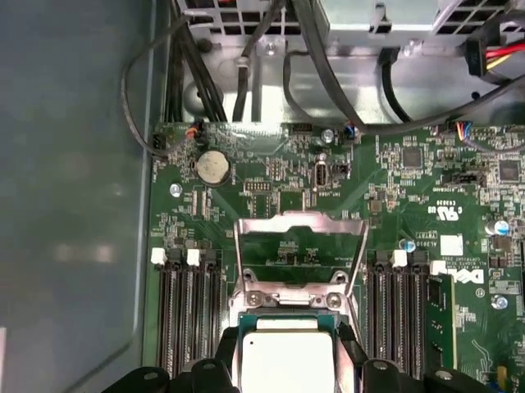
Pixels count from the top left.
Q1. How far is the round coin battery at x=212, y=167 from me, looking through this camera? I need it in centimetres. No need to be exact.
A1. 20 centimetres

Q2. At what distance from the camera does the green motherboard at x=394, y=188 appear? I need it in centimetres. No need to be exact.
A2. 20 centimetres

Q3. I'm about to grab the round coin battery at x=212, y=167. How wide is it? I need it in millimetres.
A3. 22 millimetres

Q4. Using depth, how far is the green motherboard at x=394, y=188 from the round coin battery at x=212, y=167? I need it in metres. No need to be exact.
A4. 0.11 metres

